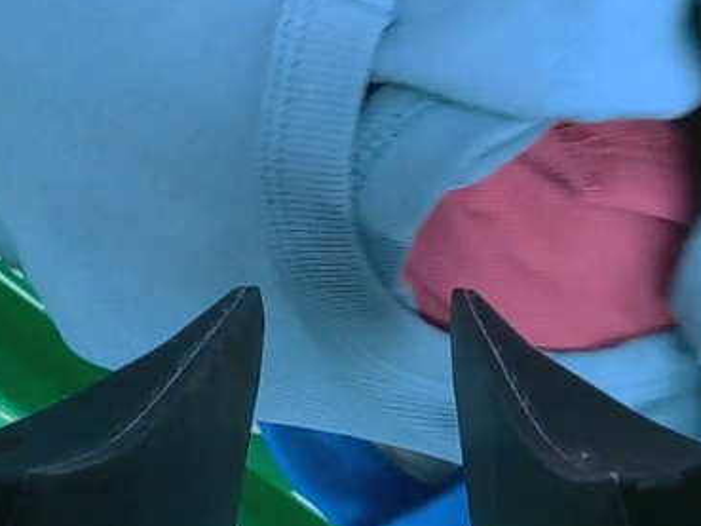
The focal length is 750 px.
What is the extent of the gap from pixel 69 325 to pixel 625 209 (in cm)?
15.0

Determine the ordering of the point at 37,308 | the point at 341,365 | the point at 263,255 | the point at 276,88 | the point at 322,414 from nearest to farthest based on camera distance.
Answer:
the point at 276,88 → the point at 263,255 → the point at 341,365 → the point at 322,414 → the point at 37,308

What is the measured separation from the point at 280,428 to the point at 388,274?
8.3cm

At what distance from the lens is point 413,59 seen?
0.138 metres

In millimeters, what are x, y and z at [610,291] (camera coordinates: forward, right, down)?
(202, 72, 8)

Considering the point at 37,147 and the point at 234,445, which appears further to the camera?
the point at 37,147

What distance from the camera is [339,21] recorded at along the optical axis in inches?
5.46

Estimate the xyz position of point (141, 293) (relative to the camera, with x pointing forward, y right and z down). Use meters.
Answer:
(0.193, -0.053, 0.007)

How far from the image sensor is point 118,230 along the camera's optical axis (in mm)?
180

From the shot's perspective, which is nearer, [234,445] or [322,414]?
[234,445]

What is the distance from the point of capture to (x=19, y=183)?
0.181 meters

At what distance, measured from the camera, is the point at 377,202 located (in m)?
0.150

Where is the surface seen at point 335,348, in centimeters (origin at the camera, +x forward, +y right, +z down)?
(18.1, -0.3, 2.0)

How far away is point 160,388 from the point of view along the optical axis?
3.83 inches

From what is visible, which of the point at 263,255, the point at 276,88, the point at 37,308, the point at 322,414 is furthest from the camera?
the point at 37,308

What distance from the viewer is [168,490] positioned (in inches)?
3.64

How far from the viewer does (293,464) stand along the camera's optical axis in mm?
227

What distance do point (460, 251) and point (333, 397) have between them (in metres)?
0.053

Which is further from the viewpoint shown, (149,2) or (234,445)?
(149,2)

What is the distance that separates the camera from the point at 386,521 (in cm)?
22.9

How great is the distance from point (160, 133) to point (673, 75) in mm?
108

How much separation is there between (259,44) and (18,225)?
0.087 metres

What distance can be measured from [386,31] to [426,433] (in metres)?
0.116
